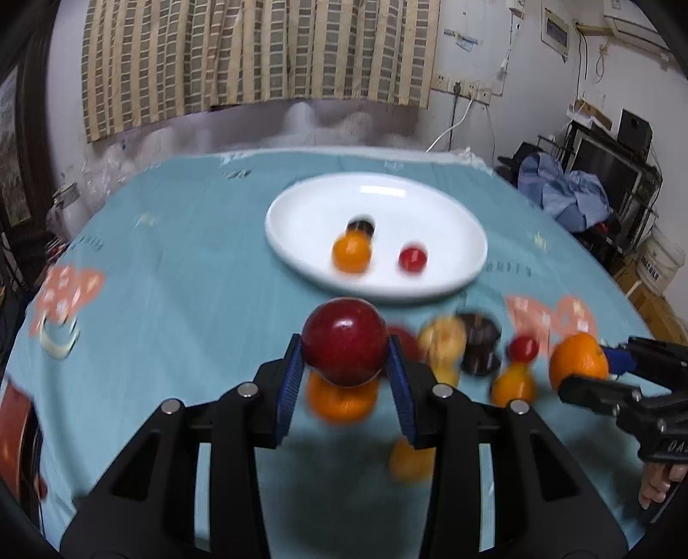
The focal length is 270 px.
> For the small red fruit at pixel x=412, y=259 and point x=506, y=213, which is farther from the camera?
point x=506, y=213
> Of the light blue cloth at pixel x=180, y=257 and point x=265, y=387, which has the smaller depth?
point x=265, y=387
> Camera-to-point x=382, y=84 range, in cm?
73.5
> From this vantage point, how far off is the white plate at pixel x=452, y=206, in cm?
33.8
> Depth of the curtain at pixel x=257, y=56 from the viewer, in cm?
60.2
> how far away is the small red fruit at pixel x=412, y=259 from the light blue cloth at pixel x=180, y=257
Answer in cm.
24.8
